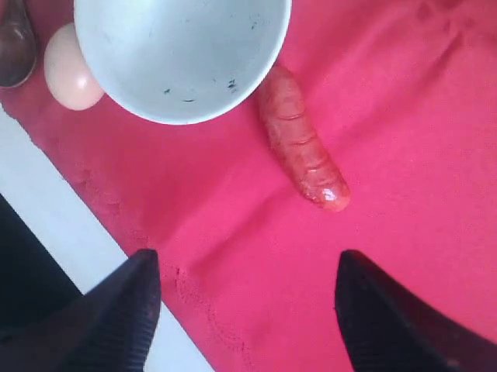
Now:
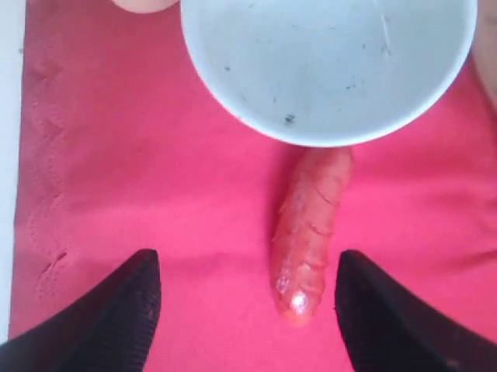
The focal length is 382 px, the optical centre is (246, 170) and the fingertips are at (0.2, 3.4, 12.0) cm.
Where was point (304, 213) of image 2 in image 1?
[283, 139]
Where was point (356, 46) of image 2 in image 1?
out of view
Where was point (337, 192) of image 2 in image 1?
[295, 107]
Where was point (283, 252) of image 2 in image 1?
[291, 173]
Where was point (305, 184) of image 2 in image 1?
[270, 119]
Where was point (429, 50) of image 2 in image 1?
out of view
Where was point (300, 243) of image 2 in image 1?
[295, 160]
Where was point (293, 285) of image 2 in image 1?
[313, 188]
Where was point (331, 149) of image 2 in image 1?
[269, 80]
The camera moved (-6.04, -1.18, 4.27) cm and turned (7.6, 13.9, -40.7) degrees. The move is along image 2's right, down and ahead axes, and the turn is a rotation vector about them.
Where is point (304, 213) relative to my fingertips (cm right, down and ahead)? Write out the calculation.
Same point in image 1: (283, 139)
Lens distortion: small
With the camera's turn undone = (283, 139) rotated by (-7.6, -13.9, 40.7) degrees = (191, 186)
Disparity in x = 191 - 304 = -113 px
Pixels from centre = 191 - 246 = -55 px
Depth = (focal length * move right - pixels from centre * move ahead) / disparity = (382 * (-6.04) - (-55) * 4.27) / (-113) = (-2307.28 - (-234.85)) / (-113) = -2072.43 / (-113) = 18.3 cm
Right of the camera = (x - centre x) * depth / focal length = (304 - 246) * 18.3 / 382 = 2.8 cm
Down from the camera = (y - centre y) * depth / focal length = (213 - 170) * 18.3 / 382 = 2.1 cm
From the fingertips = (right, down, depth) - fingertips = (2.8, 2.1, 18.3) - (0.2, 3.4, 12.0) = (2.6, -1.3, 6.3) cm
Would closing now pinch that exact spot? no
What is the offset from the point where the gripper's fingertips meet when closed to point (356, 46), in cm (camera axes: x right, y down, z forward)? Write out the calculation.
Same point in image 1: out of view, so can't triangulate
Depth by eye: about 21.3 cm
Right of the camera: about 6.0 cm
Down from the camera: about -6.8 cm
From the fingertips = (right, down, depth) - fingertips = (6.0, -6.8, 21.3) - (0.2, 3.4, 12.0) = (5.8, -10.2, 9.3) cm
Would closing now pinch that exact spot? no
